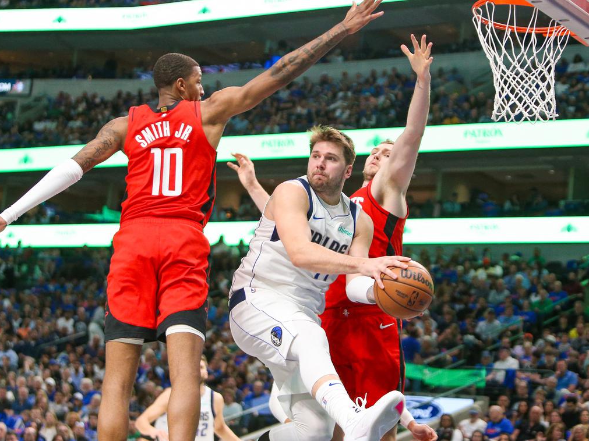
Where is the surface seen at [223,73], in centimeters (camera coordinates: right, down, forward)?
(-245, -509, 2770)

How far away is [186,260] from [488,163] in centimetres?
2014

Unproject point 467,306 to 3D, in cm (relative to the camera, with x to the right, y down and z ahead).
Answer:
(321, 160, 1497)

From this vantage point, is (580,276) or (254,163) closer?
(580,276)

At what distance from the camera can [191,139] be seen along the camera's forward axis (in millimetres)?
4273

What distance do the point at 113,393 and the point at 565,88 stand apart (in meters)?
18.1

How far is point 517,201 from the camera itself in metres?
20.2

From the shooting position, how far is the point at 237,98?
423cm

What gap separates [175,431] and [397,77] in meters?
20.9

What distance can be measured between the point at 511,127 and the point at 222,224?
27.1ft

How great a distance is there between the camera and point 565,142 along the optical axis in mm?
19169

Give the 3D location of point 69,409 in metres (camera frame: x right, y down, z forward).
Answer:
(-3.74, 3.14, 13.31)

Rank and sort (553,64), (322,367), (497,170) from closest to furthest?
(322,367) < (553,64) < (497,170)

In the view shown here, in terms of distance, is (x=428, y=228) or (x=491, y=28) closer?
(x=491, y=28)

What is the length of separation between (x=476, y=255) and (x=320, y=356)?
57.3 ft

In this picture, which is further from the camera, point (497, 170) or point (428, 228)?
point (497, 170)

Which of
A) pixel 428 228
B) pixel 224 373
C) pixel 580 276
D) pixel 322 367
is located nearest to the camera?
pixel 322 367

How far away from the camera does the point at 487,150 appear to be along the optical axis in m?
20.4

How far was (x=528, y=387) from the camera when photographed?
1127 cm

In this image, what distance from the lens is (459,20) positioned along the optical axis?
2641 cm

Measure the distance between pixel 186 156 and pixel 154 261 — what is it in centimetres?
59

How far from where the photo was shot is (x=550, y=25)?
22.4 ft

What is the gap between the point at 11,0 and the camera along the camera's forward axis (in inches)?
1185
